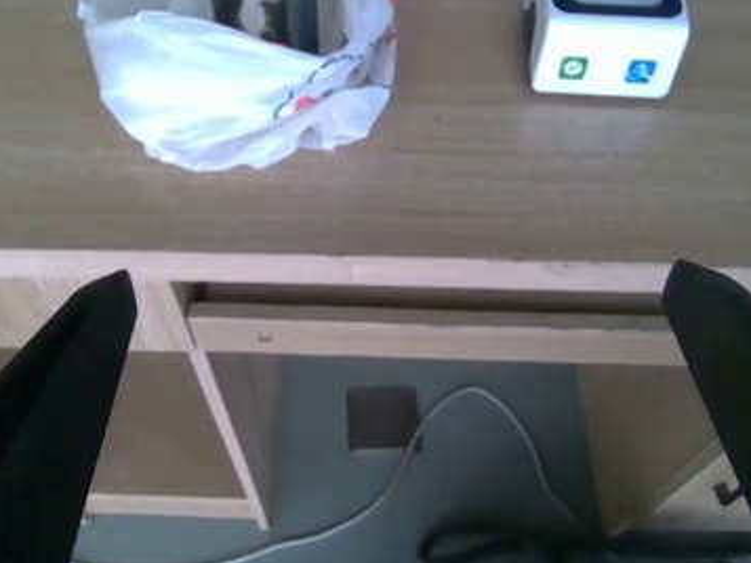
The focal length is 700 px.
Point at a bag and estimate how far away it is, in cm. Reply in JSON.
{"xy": [221, 97], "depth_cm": 40.5}
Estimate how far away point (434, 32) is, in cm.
53.0
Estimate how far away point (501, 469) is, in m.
1.056
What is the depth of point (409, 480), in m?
1.052
